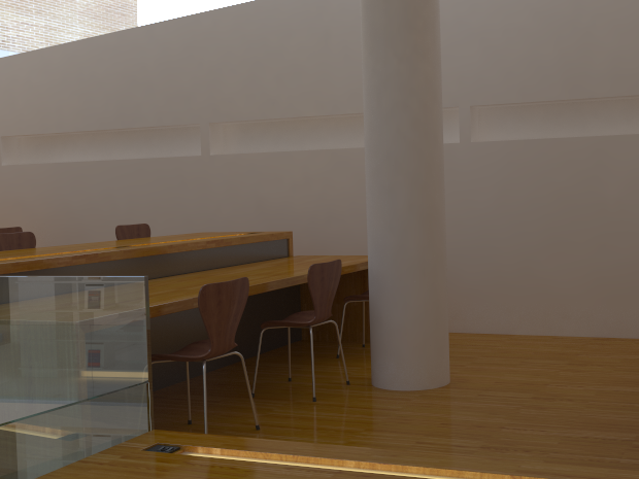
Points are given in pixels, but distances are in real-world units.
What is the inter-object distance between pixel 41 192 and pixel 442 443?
5529 millimetres

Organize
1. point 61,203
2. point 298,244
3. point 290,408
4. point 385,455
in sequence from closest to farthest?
point 385,455 < point 290,408 < point 298,244 < point 61,203

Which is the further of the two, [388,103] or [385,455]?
[388,103]

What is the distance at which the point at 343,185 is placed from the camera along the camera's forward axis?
6.96m

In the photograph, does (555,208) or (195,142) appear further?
(195,142)

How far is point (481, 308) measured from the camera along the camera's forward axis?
6533mm

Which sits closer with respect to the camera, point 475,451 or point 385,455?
point 385,455

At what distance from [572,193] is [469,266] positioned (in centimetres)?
91

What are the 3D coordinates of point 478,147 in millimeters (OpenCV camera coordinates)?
(1140, -657, 6470)

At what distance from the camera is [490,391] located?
4670 mm

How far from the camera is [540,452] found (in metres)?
3.57

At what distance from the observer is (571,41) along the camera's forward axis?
6131 mm

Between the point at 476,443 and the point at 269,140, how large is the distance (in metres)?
4.21

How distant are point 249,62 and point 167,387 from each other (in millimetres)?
3083

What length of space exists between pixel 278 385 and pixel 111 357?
1.82 metres

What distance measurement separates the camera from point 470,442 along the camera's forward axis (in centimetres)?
376

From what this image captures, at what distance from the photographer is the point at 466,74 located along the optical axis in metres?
6.48

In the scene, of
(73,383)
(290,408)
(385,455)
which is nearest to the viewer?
(385,455)

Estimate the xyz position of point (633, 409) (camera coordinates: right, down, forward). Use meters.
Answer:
(1.46, 0.79, 4.17)

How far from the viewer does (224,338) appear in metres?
3.95

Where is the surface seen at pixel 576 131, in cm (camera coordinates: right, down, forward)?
(183, -77, 637)

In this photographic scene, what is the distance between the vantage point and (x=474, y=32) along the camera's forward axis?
643 centimetres

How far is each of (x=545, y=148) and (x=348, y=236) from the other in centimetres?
164
